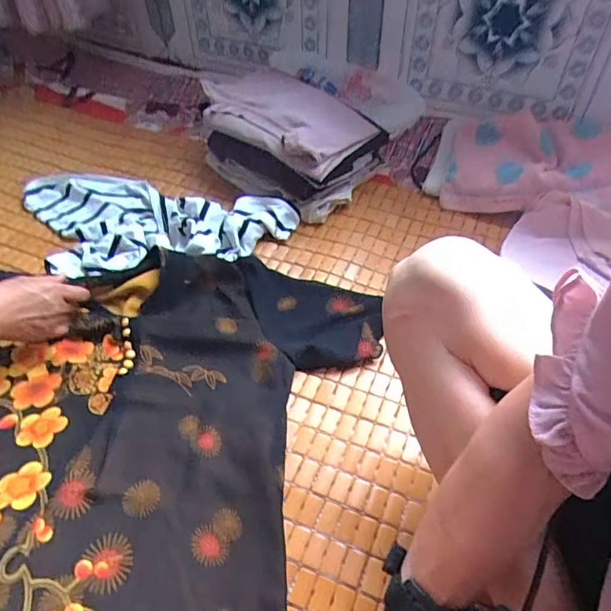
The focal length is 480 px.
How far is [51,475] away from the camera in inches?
21.49

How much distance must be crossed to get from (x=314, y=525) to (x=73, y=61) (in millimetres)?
1249

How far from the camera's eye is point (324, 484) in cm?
53.6

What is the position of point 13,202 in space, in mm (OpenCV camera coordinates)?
(-531, -187, 881)

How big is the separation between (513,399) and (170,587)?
37.5 centimetres

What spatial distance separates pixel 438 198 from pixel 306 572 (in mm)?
629

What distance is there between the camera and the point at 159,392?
608 mm

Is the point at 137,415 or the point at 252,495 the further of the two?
the point at 137,415

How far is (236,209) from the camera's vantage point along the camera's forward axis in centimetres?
82.3

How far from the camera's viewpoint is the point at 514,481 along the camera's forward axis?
0.307m

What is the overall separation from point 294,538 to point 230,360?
0.233 meters

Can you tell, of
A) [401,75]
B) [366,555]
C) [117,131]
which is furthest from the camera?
[117,131]

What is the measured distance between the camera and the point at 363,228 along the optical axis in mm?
817

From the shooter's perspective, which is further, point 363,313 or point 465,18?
point 465,18

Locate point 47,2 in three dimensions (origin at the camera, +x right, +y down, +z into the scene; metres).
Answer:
(-0.561, -0.658, 1.054)

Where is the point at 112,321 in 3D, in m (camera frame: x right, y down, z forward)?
(-0.267, 0.022, 0.673)

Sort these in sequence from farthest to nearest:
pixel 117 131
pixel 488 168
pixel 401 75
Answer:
pixel 117 131, pixel 401 75, pixel 488 168

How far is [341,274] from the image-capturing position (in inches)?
29.31

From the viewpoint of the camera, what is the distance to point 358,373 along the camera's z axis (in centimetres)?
62.8

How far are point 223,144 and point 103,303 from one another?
0.352m

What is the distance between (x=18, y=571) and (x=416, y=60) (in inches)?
37.88

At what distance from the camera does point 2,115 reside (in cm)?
109.7

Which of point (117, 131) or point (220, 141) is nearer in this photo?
point (220, 141)
